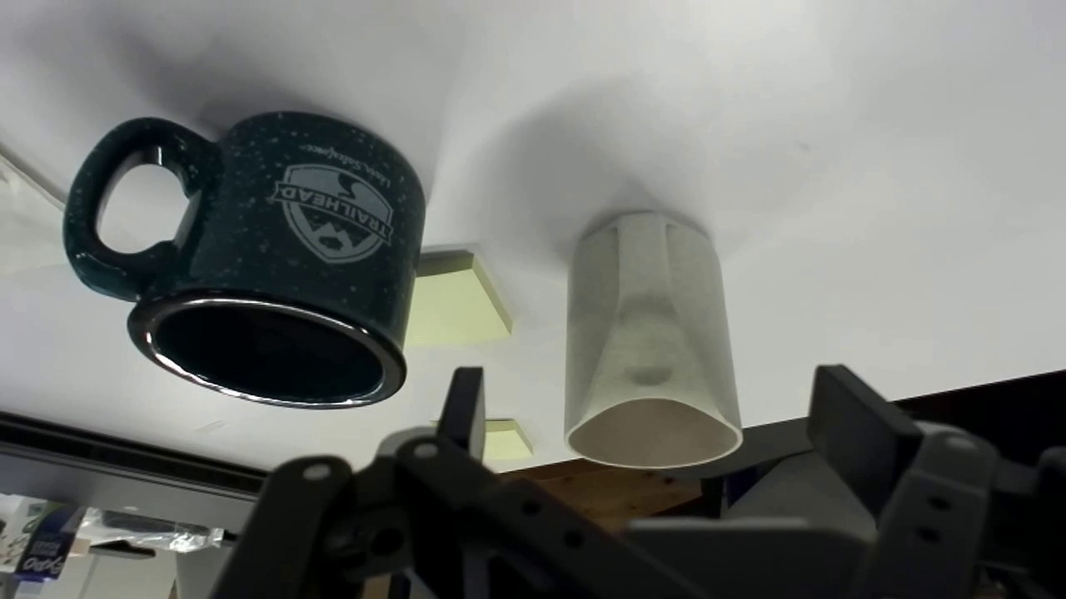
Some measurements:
How wide should I open the fingers to get around the cup near (653,413)?

Roughly 7.3 cm.

What's the end-to-end length of the cup near (653,413)?

Roughly 12.9 cm.

distance camera the handle near (146,140)

Roughly 23.1 cm.

